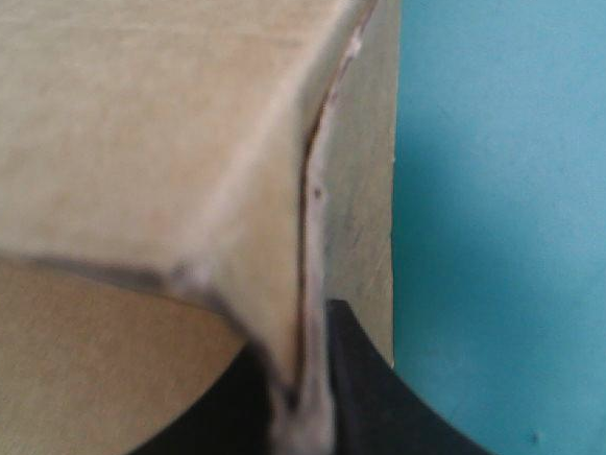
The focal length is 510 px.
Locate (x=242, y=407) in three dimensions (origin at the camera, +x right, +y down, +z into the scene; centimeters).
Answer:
(-0.9, 2.6, 7.7)

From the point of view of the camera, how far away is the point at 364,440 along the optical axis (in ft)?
0.224

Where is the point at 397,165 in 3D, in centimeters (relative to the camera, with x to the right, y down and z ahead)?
(4.1, -2.7, 22.1)

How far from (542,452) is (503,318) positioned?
5.2 cm

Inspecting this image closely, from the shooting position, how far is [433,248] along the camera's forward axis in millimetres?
217

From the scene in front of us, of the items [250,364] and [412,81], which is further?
[412,81]

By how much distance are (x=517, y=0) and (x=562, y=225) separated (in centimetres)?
9.0

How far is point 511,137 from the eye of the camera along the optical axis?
0.205 meters

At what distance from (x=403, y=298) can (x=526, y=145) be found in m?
0.080

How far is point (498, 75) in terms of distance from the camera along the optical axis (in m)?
0.205

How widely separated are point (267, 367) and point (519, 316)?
15.0 cm

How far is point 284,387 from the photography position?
0.085 m

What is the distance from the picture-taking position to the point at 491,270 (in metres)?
0.210

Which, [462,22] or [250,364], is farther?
[462,22]

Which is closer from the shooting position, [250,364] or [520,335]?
[250,364]

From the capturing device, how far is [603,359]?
198 mm

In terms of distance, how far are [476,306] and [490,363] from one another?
0.076ft

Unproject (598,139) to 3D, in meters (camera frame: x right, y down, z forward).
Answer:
(0.111, -0.033, 0.195)

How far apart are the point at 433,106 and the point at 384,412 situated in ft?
0.538

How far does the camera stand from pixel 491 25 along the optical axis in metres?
0.205

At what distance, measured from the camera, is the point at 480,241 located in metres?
0.211
